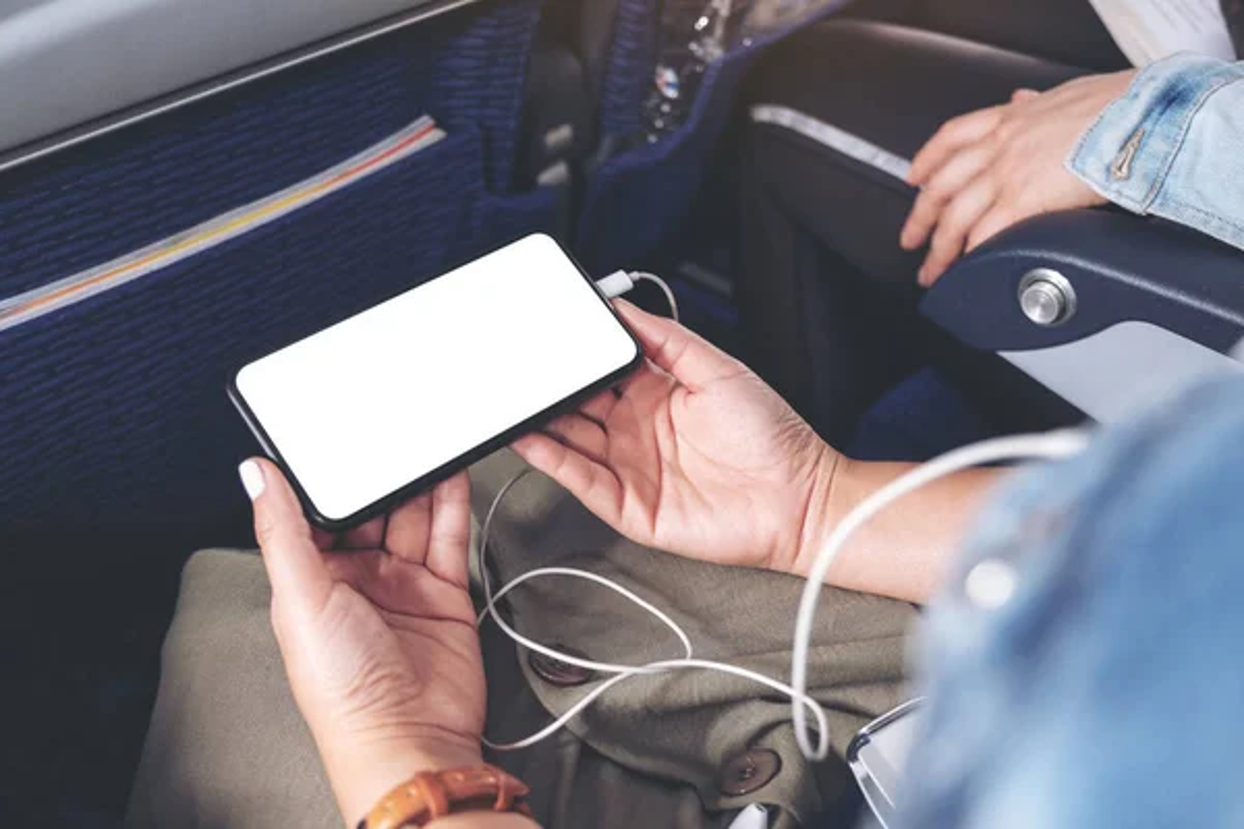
Who's closer to the camera, the point at (x=801, y=141) or the black smartphone @ (x=432, y=378)?
black smartphone @ (x=432, y=378)

Range to the point at (x=844, y=411) in cm? Leave out the unit.
67.9

Where along the depth axis is the point at (x=587, y=504), counting from the camera in cm? Leave out the unit.
53.3

What's the as-the-crow-flies distance from the black smartphone @ (x=432, y=378) to the point at (x=801, y=141) in cm? Leave out the unit.
22.9

Find the distance between the point at (x=844, y=411) and the point at (x=587, y=504). (Unit: cm) Leave out the unit.
19.4

